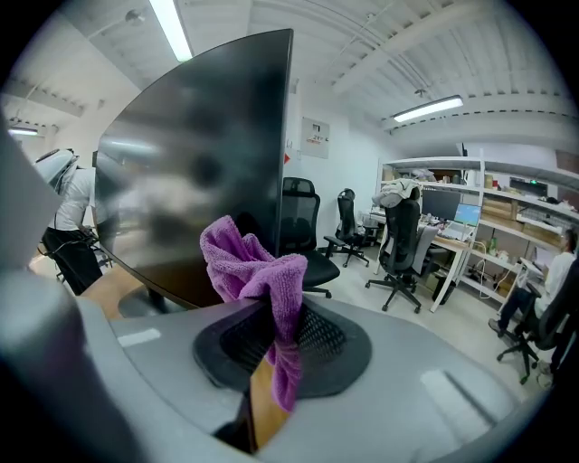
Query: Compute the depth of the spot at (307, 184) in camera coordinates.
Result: about 119 cm
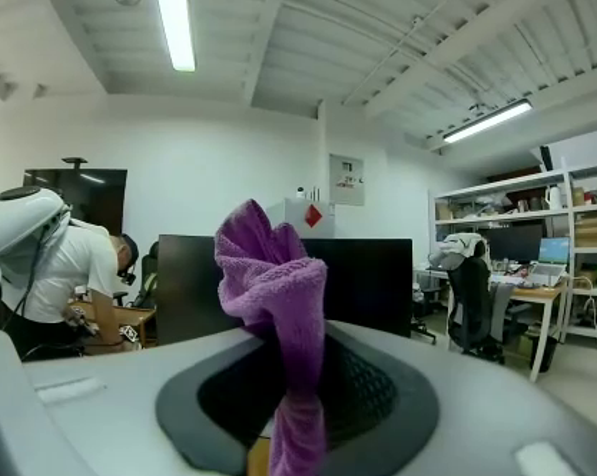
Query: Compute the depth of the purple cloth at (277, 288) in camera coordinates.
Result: about 9 cm
